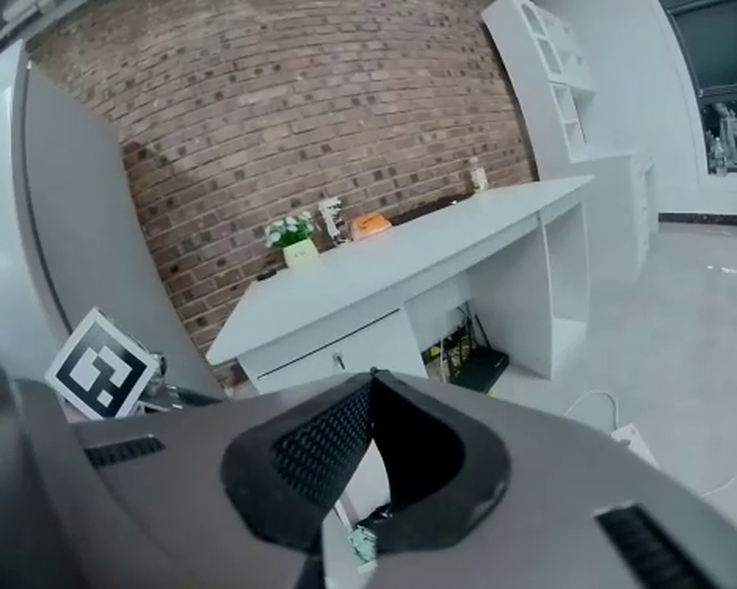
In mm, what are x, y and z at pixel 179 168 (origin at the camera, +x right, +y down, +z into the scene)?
(-705, -436, 660)

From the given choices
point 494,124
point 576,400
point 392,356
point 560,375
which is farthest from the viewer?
point 494,124

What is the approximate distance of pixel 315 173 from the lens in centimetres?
83.4

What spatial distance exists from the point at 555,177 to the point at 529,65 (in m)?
0.69

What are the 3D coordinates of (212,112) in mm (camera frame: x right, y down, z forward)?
(-601, -660, 636)

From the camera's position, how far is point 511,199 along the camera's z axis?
2.160 ft

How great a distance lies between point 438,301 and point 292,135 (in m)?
0.90

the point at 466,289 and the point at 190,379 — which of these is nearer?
the point at 190,379

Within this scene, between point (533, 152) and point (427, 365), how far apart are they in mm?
1506

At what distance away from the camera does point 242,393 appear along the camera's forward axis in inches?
35.56

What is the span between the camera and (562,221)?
0.74 m

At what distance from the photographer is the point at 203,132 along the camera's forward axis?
2.133ft

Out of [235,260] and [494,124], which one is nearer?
[235,260]

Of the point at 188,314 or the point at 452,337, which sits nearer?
the point at 188,314

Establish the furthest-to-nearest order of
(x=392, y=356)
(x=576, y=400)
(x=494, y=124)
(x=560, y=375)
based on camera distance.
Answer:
(x=494, y=124)
(x=560, y=375)
(x=576, y=400)
(x=392, y=356)

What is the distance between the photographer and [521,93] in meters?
0.94

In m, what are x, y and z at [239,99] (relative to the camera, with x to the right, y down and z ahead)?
(-0.508, -0.722, 0.653)

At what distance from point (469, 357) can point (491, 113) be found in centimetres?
134.2

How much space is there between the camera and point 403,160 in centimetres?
93.3

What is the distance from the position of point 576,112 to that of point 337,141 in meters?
1.50

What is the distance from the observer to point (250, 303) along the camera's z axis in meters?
0.56

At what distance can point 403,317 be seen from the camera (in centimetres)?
47.1

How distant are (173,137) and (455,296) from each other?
1.32 m
